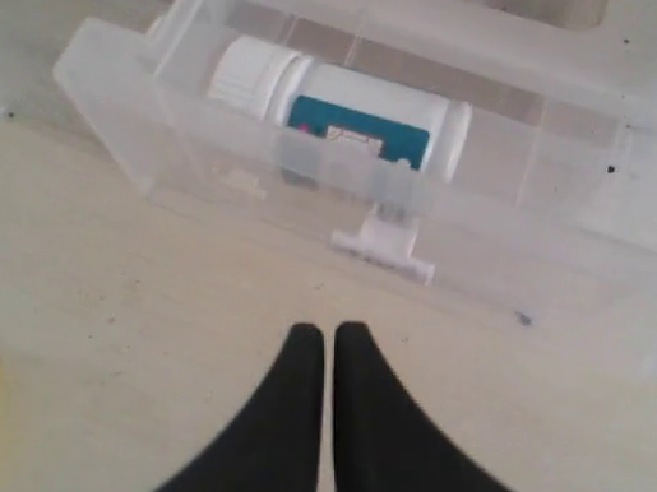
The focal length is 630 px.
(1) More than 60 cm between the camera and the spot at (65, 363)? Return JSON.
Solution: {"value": false}
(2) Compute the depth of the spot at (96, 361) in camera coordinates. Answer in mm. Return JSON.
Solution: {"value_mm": 334}
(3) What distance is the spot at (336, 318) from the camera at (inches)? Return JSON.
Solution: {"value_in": 13.6}
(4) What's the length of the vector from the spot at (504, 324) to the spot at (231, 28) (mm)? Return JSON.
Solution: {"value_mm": 212}
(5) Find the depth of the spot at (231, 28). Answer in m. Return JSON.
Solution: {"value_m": 0.242}
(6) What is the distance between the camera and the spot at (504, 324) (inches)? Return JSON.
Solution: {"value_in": 13.6}
